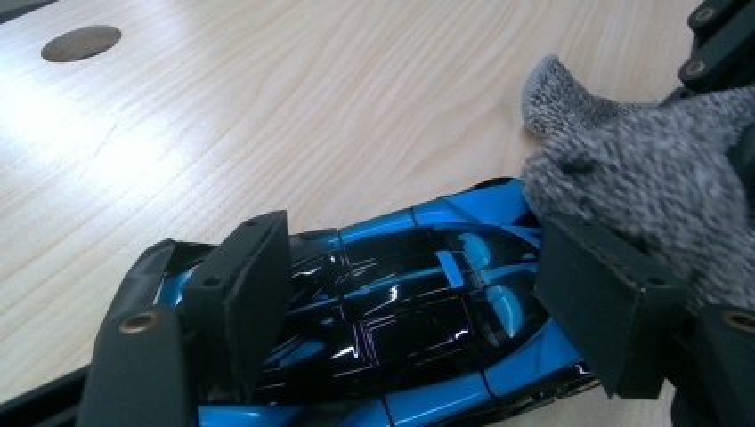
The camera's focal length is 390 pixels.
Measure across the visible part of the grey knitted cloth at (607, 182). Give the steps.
Actual span ≈ 5.7 cm
Endpoints: (522, 180), (741, 186)
Apparent span = √((741 − 522)² + (186 − 180)²) = 219 px
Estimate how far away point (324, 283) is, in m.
0.092
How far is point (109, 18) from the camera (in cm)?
28.1
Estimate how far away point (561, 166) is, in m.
0.091
